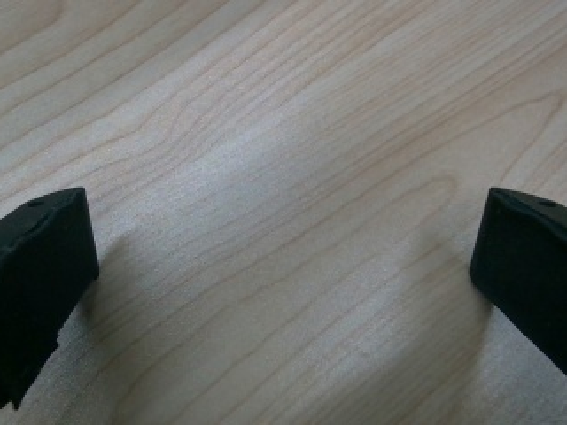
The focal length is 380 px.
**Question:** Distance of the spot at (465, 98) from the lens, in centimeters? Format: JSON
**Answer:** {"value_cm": 12.3}

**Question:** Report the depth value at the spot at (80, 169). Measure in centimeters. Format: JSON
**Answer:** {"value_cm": 10.2}

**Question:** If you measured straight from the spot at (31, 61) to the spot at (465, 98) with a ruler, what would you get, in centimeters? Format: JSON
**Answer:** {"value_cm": 13.7}

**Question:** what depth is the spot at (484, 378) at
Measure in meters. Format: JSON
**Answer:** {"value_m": 0.092}

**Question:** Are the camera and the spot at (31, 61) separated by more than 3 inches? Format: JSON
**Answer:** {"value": true}

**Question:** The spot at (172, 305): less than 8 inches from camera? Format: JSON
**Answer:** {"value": true}

